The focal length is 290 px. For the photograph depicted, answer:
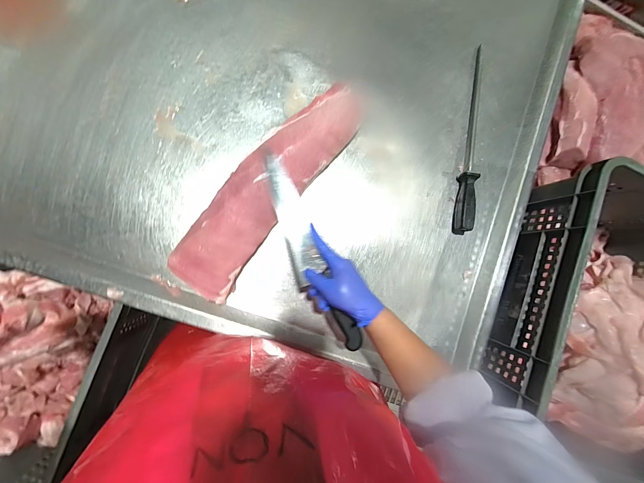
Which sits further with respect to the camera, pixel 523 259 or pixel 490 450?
pixel 523 259

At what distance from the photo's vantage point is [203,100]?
562 mm

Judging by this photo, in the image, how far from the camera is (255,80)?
22.71 inches

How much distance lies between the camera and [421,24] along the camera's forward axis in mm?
631

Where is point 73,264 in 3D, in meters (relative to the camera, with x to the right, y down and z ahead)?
(-0.430, 0.040, 0.501)

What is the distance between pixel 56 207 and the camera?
51.1 centimetres

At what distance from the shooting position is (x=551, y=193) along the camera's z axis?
1.892ft

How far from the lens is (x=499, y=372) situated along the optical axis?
1.829 ft

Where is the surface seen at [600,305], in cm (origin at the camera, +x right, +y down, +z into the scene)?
(51.6, 12.0, 53.6)

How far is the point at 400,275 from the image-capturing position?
59.8cm

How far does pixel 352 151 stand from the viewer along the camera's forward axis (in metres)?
0.600

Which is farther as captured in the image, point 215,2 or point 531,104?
point 531,104

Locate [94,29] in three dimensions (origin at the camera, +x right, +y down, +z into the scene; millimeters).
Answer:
(-431, -401, 546)

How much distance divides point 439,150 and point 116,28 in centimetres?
67.8

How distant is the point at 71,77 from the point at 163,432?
0.633 meters

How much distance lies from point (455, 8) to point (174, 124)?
0.650m

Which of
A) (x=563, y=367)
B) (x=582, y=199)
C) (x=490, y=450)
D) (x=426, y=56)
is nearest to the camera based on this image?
(x=490, y=450)

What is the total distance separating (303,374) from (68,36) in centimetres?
72.9

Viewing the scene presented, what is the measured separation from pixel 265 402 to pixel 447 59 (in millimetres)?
734

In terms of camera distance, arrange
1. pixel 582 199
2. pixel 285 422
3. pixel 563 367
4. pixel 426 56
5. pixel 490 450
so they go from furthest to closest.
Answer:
1. pixel 426 56
2. pixel 563 367
3. pixel 582 199
4. pixel 490 450
5. pixel 285 422

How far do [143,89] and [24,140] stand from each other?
8.74 inches

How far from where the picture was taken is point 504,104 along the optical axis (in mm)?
644
